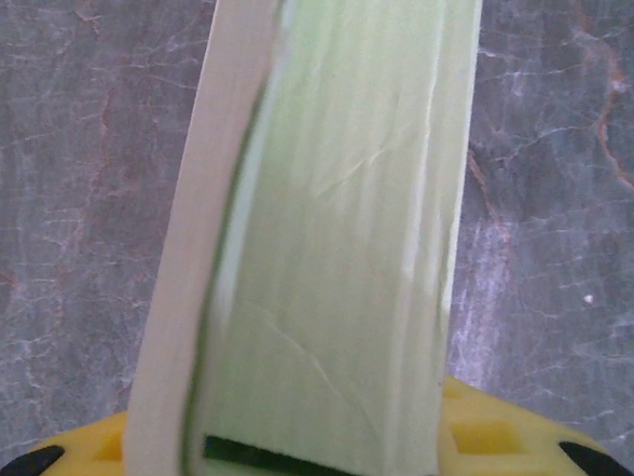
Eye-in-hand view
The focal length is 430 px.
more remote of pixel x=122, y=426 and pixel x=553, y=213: pixel x=553, y=213
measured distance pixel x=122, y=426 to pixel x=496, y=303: 14.1 cm
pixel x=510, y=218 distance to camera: 17.4 cm
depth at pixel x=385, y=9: 6.7 cm
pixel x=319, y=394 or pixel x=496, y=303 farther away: pixel x=496, y=303
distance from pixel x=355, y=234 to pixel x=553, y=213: 14.8 cm
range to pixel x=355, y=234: 6.1 cm
